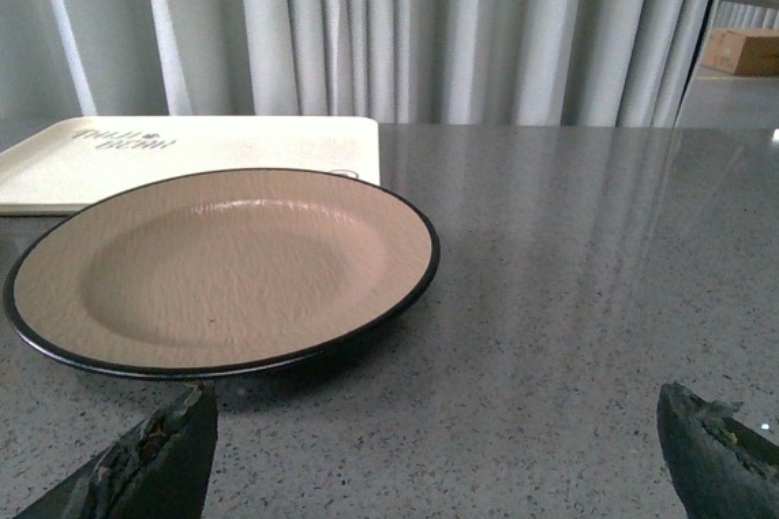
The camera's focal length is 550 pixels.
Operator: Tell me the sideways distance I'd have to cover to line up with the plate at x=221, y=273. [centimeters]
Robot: It's 10.4 cm left.
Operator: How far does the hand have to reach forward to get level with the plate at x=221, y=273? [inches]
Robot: 8.1 in in the pointing direction.
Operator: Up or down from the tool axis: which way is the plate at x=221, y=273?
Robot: Shift down.
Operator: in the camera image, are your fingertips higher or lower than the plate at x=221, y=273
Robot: In the camera image, the fingertips appear lower than the plate at x=221, y=273.
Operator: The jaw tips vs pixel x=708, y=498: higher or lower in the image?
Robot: The jaw tips are higher in the image.
